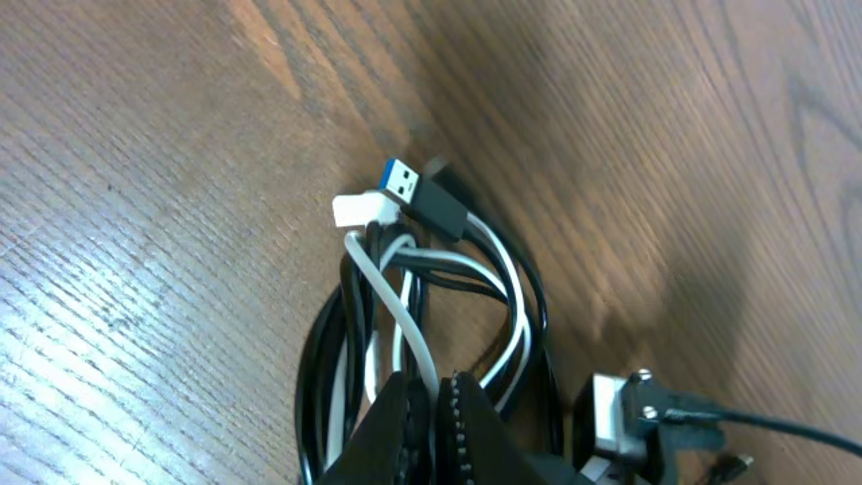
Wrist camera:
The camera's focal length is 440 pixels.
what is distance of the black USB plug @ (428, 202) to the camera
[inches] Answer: That's 7.3 inches.
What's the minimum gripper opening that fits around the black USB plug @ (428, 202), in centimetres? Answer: 1.8 centimetres
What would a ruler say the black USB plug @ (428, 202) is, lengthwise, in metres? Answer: It comes to about 0.043 metres.
